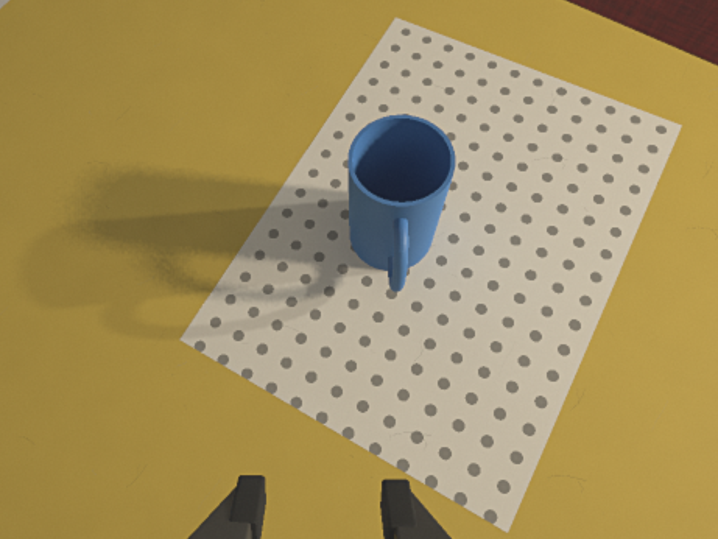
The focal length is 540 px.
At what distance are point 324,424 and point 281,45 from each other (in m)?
0.377

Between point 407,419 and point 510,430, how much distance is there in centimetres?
7.7

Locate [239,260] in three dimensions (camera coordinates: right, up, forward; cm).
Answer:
(-10.4, 0.8, 46.2)

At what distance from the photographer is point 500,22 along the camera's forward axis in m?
0.561

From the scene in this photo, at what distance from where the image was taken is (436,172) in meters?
0.409

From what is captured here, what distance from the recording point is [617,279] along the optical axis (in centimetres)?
45.9

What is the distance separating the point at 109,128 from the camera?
1.686 feet

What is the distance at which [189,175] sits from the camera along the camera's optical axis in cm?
49.4

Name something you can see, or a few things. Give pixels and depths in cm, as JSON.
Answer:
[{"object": "mug", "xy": [397, 175], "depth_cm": 44.8}]

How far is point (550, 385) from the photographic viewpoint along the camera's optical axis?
1.396 ft

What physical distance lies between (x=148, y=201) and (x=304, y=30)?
24.0cm

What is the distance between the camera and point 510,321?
0.444 m

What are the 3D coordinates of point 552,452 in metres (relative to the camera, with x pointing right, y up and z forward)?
(0.142, -0.135, 0.407)

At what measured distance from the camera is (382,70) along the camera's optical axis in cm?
53.8
